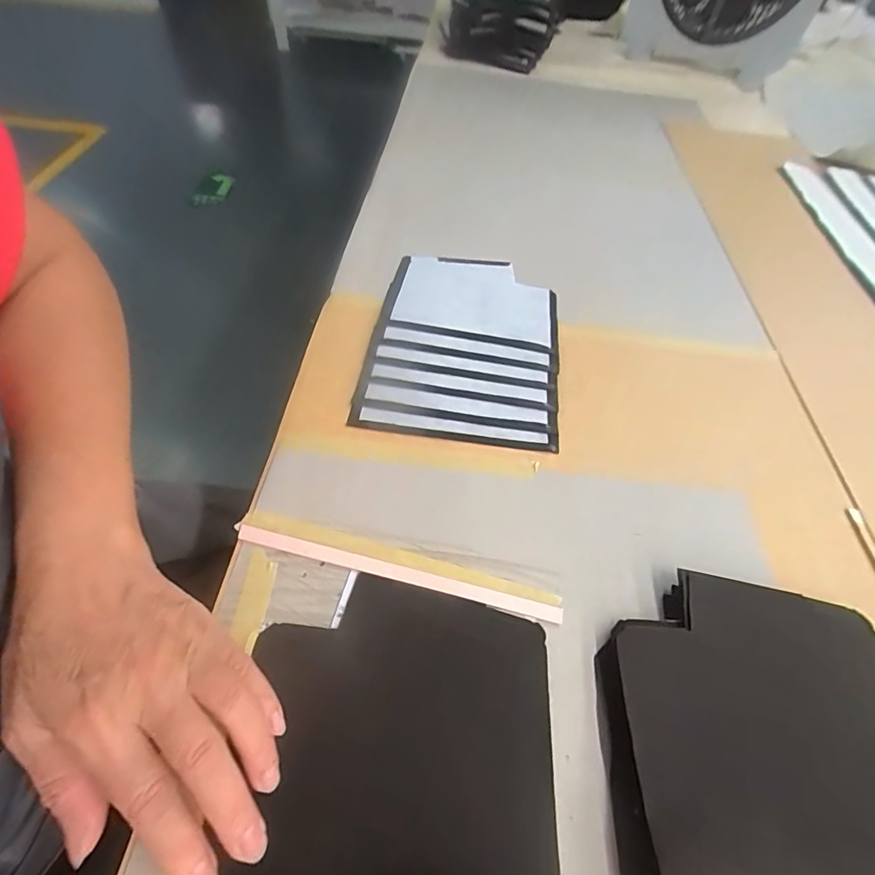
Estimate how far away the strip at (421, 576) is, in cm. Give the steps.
Edges: (240, 522), (563, 611)
Physical span ≈ 21.9 cm
Span in the image = √((563 - 240)² + (611 - 522)²) = 335 px
Focal length ≈ 460 px
Depth = focal length · physical span / span in the image = 460 · 21.9 / 335 = 30.1 cm
